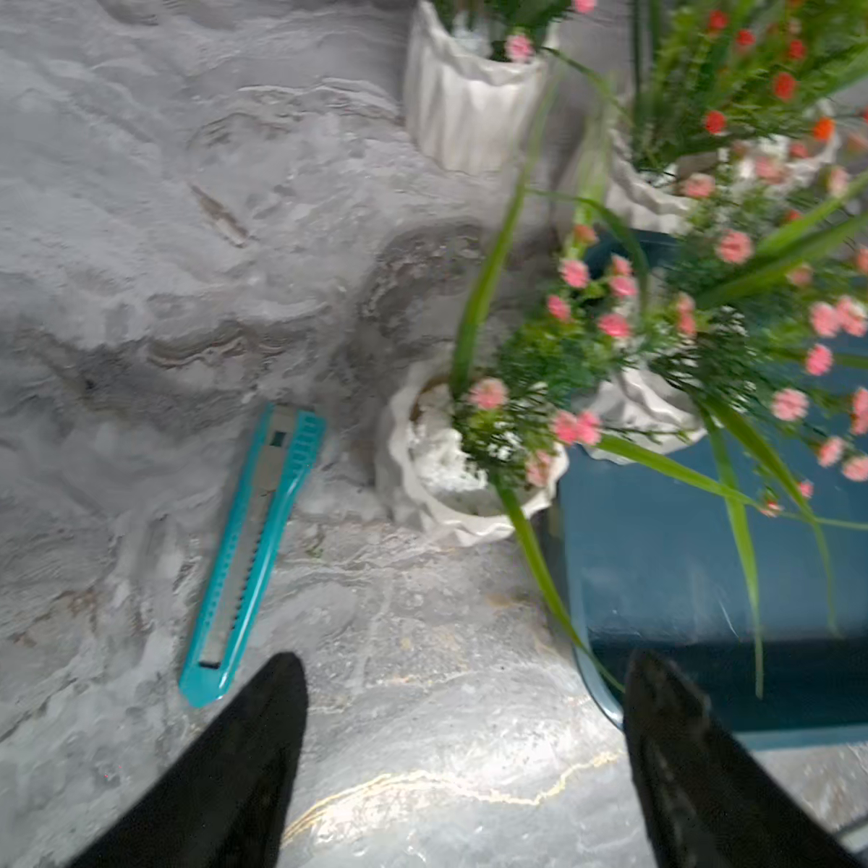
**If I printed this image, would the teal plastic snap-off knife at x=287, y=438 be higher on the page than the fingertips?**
Yes.

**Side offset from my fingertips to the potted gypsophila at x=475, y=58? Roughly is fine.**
From here, 4 millimetres to the right.

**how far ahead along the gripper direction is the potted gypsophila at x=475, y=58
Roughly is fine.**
265 millimetres forward.

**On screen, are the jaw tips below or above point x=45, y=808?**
In the photo, the jaw tips are above point x=45, y=808.

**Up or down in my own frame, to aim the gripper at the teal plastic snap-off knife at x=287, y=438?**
Shift down.

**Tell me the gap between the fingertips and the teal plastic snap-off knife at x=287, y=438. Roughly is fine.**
It measures 199 millimetres.

